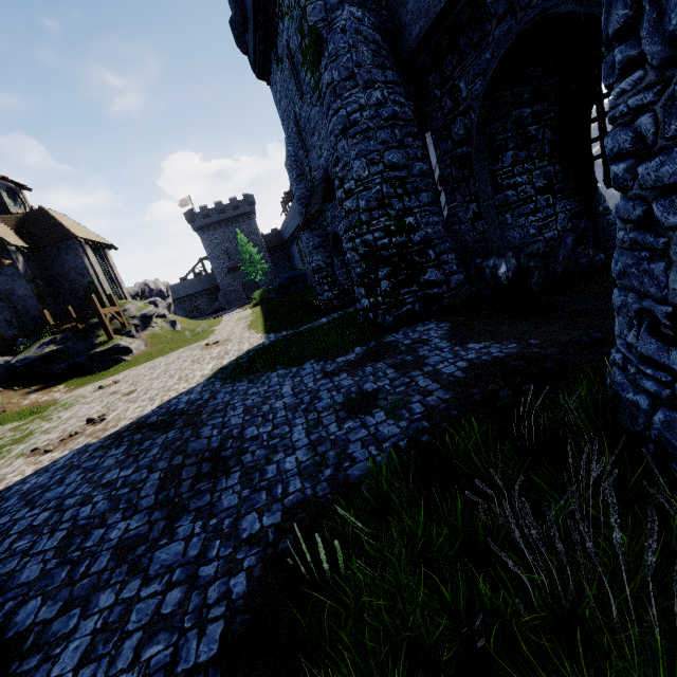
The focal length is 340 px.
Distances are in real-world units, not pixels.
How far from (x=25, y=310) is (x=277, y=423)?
87.8ft

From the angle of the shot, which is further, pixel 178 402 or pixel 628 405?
pixel 178 402

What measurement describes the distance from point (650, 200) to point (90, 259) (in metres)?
33.8

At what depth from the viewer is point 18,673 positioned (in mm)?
3449

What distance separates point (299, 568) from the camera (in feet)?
12.0

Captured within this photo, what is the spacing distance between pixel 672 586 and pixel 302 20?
1635 cm

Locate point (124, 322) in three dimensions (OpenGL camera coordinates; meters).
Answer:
(-16.29, 1.25, -25.73)

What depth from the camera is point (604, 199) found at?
559 inches

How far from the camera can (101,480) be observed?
6.60m

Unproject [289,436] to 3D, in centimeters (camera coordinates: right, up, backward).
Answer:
(-97, -192, -665)

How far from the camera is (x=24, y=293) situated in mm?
23656

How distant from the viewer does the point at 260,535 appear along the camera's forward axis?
432 centimetres

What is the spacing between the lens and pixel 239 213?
58.1 m

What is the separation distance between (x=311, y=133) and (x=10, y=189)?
93.4 feet

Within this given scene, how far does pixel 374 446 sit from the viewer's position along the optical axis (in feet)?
17.6

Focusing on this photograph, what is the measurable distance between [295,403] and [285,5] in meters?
15.0

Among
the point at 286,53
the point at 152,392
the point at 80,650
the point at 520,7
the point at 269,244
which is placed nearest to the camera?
the point at 80,650

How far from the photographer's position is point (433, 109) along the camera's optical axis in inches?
472

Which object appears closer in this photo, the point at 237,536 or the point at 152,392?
the point at 237,536

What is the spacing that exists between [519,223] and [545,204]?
1.16 meters

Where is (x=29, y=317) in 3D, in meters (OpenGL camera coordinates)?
(-21.89, 1.46, -23.95)

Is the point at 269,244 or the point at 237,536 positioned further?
the point at 269,244

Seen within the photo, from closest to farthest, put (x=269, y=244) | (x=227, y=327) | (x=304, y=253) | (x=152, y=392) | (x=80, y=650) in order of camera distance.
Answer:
(x=80, y=650) < (x=152, y=392) < (x=227, y=327) < (x=304, y=253) < (x=269, y=244)
